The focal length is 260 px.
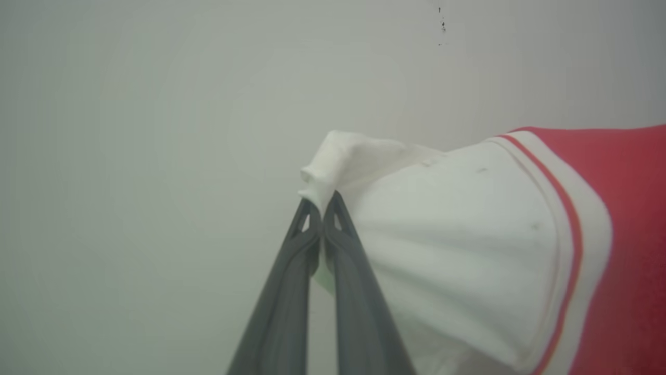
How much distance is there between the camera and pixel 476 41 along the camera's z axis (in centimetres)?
28.1

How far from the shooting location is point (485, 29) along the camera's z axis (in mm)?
278

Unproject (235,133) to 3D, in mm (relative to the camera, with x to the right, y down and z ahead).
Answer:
(-130, -64, 353)

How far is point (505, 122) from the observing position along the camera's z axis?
11.62 inches

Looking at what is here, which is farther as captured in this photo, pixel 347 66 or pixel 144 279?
pixel 144 279

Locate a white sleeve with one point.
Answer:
(458, 234)

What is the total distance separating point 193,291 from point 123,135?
262 mm

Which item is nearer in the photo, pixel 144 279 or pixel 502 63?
pixel 502 63

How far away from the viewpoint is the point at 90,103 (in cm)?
36.3

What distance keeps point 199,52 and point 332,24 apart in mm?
204

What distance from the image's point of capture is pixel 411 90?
29.5 centimetres

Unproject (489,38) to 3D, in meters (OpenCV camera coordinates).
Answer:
(0.180, -0.159, 0.280)

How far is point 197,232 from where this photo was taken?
1.148ft

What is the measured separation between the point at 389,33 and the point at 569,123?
240 millimetres

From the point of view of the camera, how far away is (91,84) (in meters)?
0.361

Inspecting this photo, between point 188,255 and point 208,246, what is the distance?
0.043 metres

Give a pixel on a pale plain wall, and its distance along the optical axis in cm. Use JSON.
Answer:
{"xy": [156, 130], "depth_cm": 37.0}

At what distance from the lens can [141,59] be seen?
363 millimetres
